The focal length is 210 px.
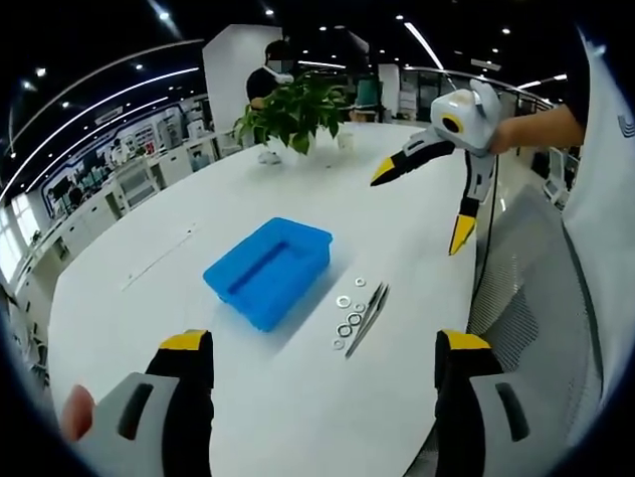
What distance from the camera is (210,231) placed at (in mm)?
459

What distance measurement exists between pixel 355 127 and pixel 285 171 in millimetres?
1014

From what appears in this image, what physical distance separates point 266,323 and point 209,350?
15.7cm

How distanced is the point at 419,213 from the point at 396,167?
202 mm

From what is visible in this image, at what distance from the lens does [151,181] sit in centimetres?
189.8

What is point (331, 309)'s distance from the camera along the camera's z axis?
27.2 cm

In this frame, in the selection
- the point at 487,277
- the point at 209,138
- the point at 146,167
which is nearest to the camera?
the point at 487,277

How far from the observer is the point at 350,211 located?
1.522 feet

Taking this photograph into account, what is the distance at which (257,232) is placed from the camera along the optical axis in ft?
1.125

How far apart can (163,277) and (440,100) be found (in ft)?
1.766

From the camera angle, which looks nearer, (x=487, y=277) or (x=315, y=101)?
(x=487, y=277)

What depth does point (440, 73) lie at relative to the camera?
3.939 metres

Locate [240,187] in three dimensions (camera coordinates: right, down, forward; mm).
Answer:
(-253, -166, 652)

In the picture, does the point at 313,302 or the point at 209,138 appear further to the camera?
the point at 209,138

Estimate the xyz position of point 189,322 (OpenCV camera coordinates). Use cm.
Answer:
(-19.7, 12.8, 26.4)

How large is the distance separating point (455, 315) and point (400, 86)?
6.854 metres

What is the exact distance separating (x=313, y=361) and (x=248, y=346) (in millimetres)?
86

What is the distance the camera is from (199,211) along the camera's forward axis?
55.7 centimetres

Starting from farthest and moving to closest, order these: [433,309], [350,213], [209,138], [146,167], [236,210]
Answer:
[209,138]
[146,167]
[236,210]
[350,213]
[433,309]

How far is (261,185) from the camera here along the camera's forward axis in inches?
25.19

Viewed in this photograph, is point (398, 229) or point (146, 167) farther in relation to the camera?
point (146, 167)

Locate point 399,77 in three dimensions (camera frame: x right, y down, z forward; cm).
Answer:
(237.8, -474.0, 459.6)

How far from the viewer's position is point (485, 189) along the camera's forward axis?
211 mm
